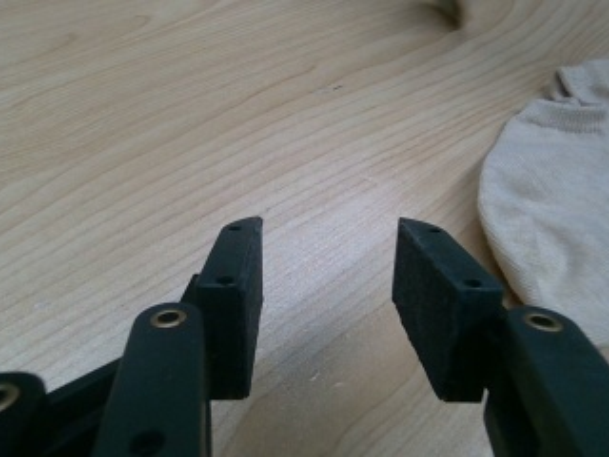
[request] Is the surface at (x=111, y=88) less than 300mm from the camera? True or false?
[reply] True
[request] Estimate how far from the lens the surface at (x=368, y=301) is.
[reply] ~140mm
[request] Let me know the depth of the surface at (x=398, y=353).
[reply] ~130mm
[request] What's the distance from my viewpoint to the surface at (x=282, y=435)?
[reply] ~113mm
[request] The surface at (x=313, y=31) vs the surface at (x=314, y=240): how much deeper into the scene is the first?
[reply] ~90mm
